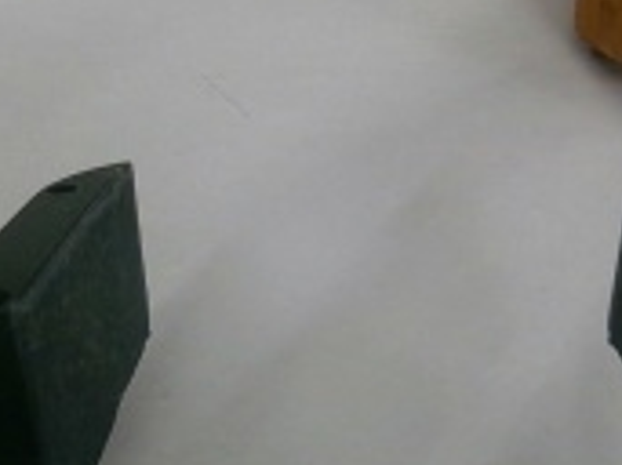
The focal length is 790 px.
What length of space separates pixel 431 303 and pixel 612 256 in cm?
3.6

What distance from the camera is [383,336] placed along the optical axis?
12.6cm

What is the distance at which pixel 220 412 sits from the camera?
0.12 m

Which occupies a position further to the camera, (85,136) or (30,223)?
(85,136)

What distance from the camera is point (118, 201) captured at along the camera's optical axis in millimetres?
90

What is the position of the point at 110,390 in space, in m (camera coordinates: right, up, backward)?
(-0.022, -0.018, -0.087)

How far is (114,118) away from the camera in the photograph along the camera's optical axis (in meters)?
0.14

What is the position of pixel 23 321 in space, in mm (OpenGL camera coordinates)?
(-24, -8, -67)

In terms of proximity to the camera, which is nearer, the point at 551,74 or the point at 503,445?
the point at 503,445

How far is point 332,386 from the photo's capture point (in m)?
0.12

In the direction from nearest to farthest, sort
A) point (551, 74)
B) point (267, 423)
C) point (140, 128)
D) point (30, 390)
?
point (30, 390)
point (267, 423)
point (140, 128)
point (551, 74)

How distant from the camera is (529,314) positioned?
13.2 centimetres

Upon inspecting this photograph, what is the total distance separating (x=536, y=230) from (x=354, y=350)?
0.04 meters

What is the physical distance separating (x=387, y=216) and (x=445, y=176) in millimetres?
15

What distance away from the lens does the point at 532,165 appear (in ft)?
0.48

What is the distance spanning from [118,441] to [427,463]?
4.5 centimetres

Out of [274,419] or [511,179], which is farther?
[511,179]

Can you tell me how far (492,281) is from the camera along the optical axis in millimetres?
134

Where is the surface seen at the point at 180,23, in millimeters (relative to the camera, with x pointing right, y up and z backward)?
(-25, 39, -150)

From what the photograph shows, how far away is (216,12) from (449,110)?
0.05 m

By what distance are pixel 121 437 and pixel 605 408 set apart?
75mm

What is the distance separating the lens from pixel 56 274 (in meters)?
0.07

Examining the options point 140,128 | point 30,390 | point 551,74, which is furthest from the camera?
point 551,74
